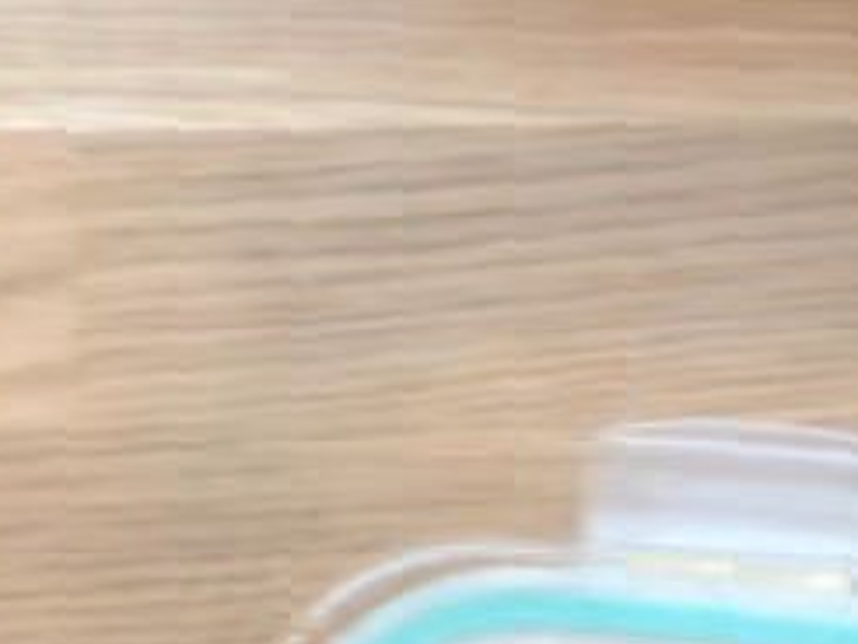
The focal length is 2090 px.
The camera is 34cm above the table.
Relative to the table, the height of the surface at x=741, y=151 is 0cm.
